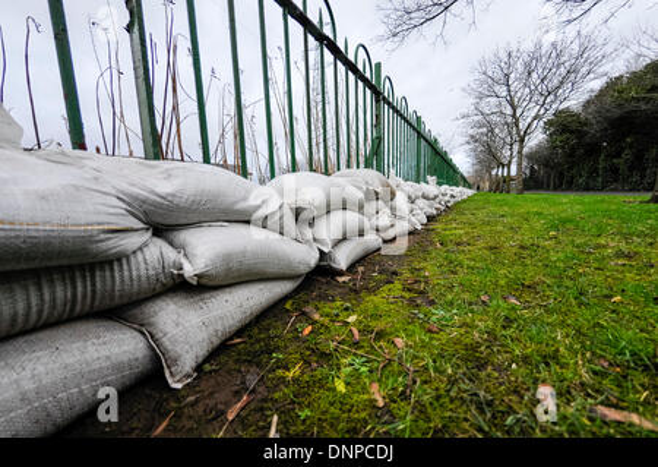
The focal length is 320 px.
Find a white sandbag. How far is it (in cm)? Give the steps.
Location: (189, 192)
Endpoints: (63, 154), (291, 218)
Size in the image = √((291 - 63)² + (218 - 154)²) = 237 px
Actual size ≈ 50.6 cm
Depth = focal length · actual size / size in the image = 320 · 50.6 / 237 = 68.3 cm
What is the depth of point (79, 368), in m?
0.49
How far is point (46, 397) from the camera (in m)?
0.46
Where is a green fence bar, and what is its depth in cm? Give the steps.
Location: (290, 92)
Endpoints: (285, 8), (294, 170)
Size in the image = √((294 - 285)² + (170 - 8)²) = 162 px
Actual size ≈ 68.8 cm
Depth = focal length · actual size / size in the image = 320 · 68.8 / 162 = 135.9 cm
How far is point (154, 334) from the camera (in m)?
0.57
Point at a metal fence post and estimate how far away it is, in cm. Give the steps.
Location: (377, 122)
Endpoints: (377, 62), (377, 170)
Size in the image = 170 - 62 = 108 px
Actual size ≈ 78.4 cm
Depth = focal length · actual size / size in the image = 320 · 78.4 / 108 = 232.3 cm
